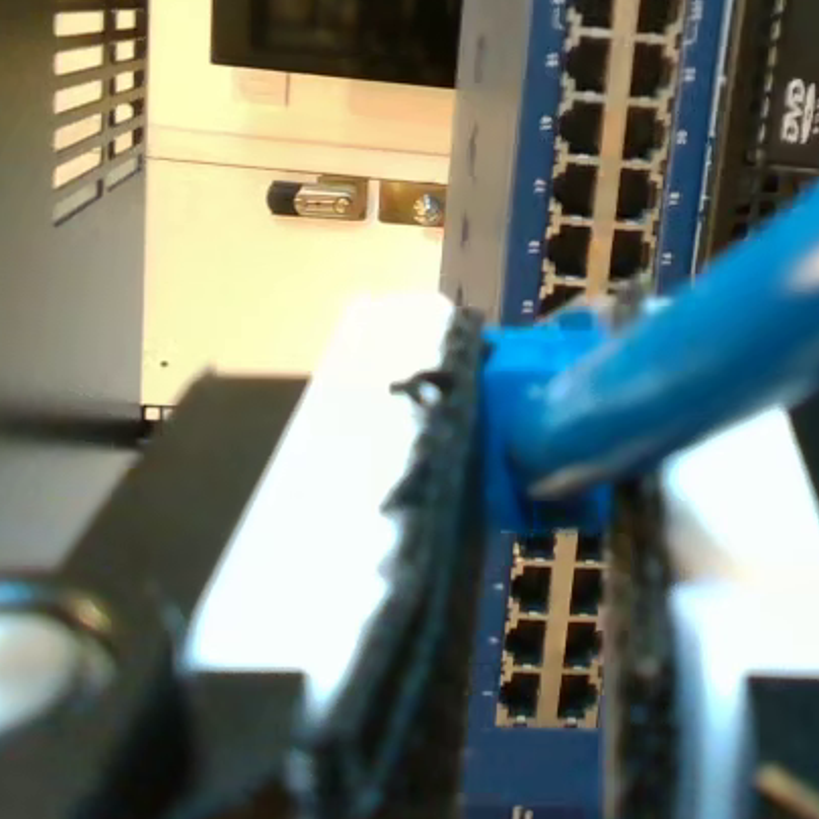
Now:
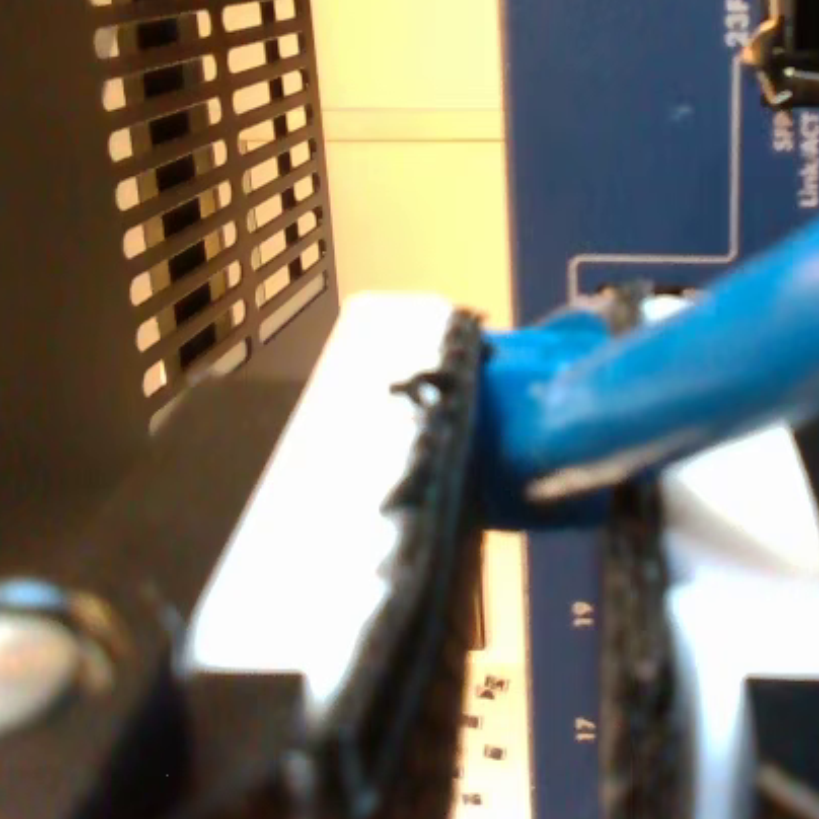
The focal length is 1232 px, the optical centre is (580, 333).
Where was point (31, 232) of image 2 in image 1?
[1, 3]
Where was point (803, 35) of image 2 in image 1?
out of view
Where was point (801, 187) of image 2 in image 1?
out of view
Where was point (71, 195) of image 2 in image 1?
out of view
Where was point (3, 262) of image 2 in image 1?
out of view
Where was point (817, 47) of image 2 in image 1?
out of view
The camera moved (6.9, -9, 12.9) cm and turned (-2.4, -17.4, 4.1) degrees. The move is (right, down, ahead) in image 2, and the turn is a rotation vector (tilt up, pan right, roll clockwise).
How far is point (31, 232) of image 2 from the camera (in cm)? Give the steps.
In image 1: (1, 3)
Lens distortion: small
With the camera's turn undone = (1, 3) rotated by (2.4, 17.4, -4.1) degrees = (387, 5)
Disparity in x = 387 − 31 = 356 px
Pixels from centre = 387 − 580 = -193 px
Depth = (focal length × move right − pixels from centre × move ahead) ÷ disparity = (1232 × 6.9 − (-193) × 12.9) ÷ 356 = (8500.8 − (-2489.7)) ÷ 356 = 10990.5 ÷ 356 = 30.9 cm
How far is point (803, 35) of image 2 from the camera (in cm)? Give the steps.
In image 1: out of view, so can't triangulate
Depth ≈ 11.1 cm
